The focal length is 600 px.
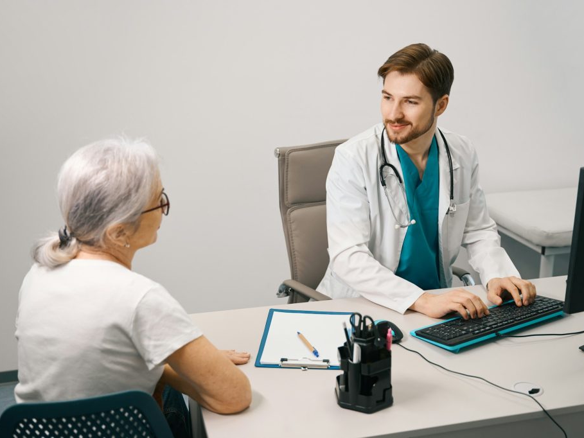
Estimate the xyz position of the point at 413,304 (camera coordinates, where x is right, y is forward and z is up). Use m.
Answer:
(0.33, 1.61, -0.23)

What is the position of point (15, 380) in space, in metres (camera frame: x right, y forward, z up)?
(-1.26, 2.72, -0.73)

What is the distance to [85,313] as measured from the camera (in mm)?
1094

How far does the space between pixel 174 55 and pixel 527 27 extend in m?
1.58

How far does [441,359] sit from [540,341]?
0.91 ft

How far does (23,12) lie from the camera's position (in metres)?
2.35

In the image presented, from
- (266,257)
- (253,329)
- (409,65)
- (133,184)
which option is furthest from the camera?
(266,257)

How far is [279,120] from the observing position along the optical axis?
2649mm

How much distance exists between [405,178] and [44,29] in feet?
5.11

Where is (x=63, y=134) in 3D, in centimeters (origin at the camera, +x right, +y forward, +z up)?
(-95, 249, 35)

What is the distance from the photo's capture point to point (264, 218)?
276 cm

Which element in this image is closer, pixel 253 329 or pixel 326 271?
pixel 253 329

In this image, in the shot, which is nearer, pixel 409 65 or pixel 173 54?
pixel 409 65

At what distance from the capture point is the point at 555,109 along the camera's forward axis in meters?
2.82

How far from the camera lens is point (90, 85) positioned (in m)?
2.46

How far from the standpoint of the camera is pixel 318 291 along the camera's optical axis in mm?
2076

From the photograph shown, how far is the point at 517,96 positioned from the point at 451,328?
1700 millimetres

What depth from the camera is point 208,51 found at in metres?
2.52

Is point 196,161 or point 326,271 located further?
point 196,161

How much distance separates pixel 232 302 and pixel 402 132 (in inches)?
53.1

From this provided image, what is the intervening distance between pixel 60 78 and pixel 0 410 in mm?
1386

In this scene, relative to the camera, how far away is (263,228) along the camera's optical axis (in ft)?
9.10

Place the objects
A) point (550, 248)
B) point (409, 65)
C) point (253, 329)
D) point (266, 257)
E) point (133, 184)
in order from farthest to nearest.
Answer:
point (266, 257) > point (550, 248) > point (409, 65) > point (253, 329) > point (133, 184)
